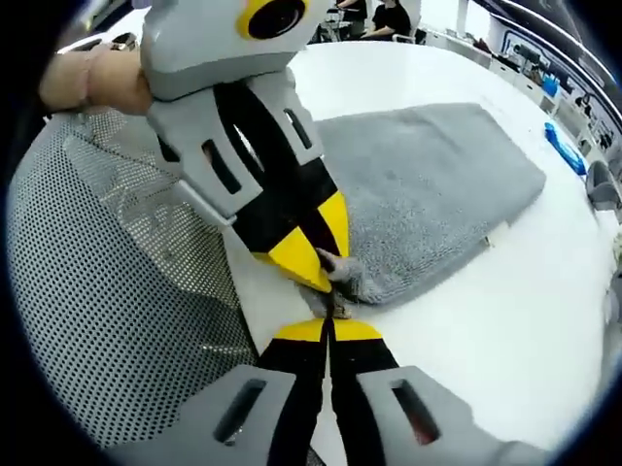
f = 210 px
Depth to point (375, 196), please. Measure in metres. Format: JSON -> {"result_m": 0.150}
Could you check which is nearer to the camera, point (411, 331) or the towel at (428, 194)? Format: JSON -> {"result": "point (411, 331)"}
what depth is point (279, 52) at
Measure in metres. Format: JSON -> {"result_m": 0.069}
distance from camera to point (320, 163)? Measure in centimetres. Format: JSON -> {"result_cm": 11.4}
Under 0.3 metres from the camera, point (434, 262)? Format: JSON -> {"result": true}
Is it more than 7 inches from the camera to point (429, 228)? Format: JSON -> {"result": false}
